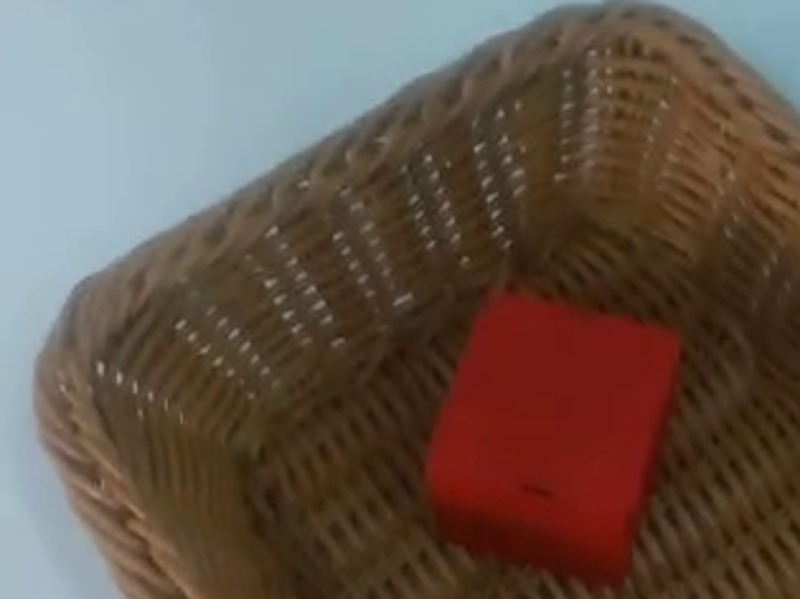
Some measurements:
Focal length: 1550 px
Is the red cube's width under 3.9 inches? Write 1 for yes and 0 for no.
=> 1
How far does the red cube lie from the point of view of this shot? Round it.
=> 14 inches
